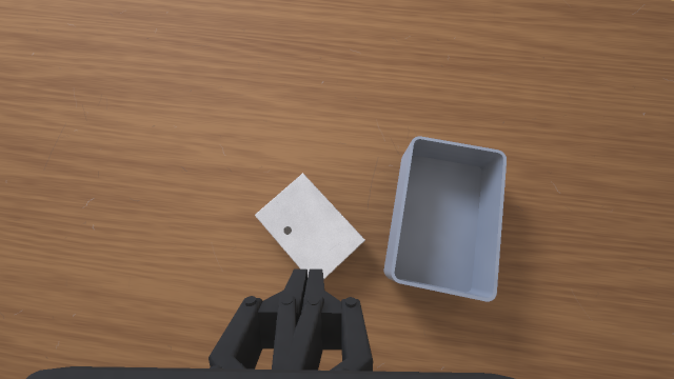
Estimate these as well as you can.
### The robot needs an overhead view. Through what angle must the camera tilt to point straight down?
Approx. 13°.

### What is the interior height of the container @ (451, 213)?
Approx. 3 centimetres.

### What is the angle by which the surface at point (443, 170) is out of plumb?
Approx. 90°.

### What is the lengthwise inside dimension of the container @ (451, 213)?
Approx. 10 centimetres.

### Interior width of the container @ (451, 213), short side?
Approx. 6 centimetres.

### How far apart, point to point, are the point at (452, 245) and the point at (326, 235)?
Approx. 10 centimetres.

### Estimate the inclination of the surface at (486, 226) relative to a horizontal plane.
Approx. 90°.

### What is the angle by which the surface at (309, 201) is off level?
Approx. 0°.

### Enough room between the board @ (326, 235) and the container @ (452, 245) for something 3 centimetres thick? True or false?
False.

